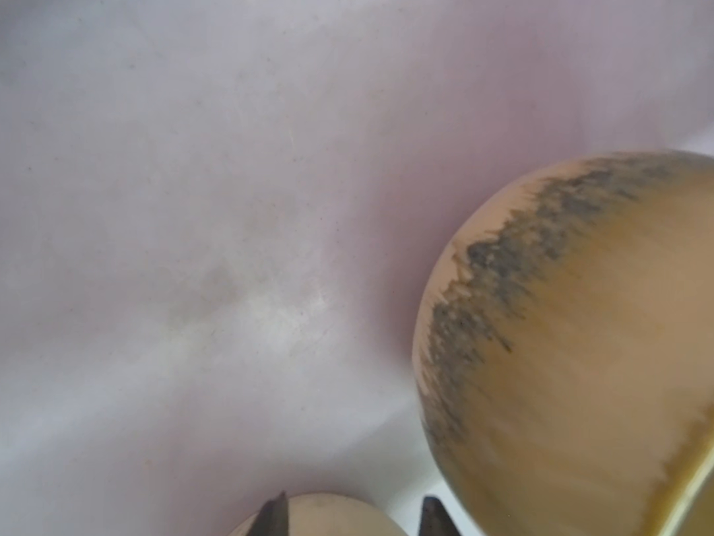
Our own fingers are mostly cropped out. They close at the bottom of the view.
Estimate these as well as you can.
Shift needed to aim at the tray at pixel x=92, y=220, excluding any forward motion in centimeters? Write numbers in words.
=> six centimetres left, then five centimetres up
Would the hand remain short of the tray following a 2 centimetres forward move along its axis? Yes or no?
=> yes
Is the beige cup at pixel x=695, y=352 to the gripper's left or to its right?
=> right
